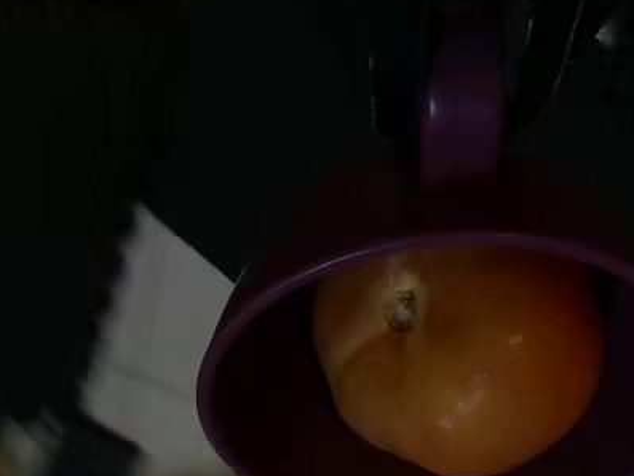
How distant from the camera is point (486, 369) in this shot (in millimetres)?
109

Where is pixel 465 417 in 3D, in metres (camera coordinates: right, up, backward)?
(0.026, -0.032, -0.114)

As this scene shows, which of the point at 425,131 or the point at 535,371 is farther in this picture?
the point at 535,371

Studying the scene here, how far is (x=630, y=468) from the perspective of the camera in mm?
121

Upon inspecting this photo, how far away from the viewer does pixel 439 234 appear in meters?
0.079

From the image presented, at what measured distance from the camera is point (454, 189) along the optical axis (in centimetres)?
8.5

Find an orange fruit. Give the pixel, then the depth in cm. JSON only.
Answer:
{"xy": [460, 355], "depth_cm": 10.8}

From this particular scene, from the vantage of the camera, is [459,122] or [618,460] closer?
[459,122]

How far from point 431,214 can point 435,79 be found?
17mm

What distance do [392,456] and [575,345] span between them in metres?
0.049

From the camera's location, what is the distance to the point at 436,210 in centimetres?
8.4

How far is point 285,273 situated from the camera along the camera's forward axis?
9.1 centimetres

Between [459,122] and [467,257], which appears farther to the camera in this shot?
[467,257]

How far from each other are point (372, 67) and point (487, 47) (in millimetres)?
14

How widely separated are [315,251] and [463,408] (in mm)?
44

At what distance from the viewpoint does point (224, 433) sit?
121 millimetres

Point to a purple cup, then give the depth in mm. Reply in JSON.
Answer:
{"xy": [265, 451], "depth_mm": 128}

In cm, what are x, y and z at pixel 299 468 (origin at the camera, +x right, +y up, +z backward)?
(-0.3, -4.5, -13.2)

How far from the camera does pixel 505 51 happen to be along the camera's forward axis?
7.5 centimetres
